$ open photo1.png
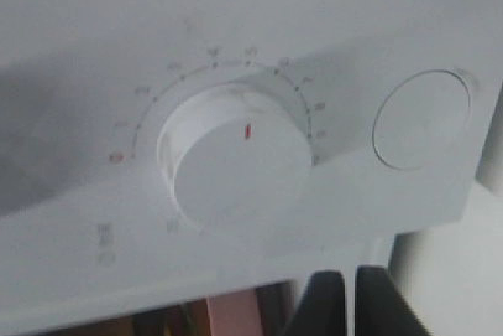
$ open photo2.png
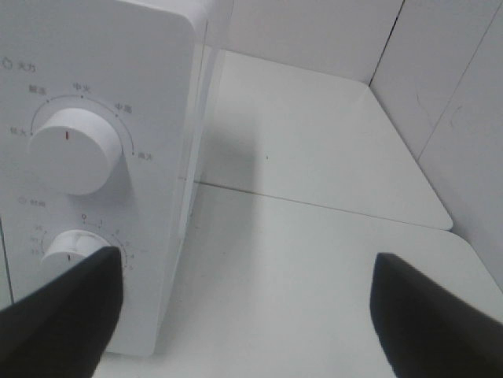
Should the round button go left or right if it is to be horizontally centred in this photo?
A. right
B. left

A. right

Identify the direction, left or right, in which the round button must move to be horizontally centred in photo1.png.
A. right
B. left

B. left

